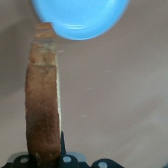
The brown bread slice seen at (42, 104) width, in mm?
19 millimeters.

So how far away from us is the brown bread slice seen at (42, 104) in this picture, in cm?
11.8 centimeters.

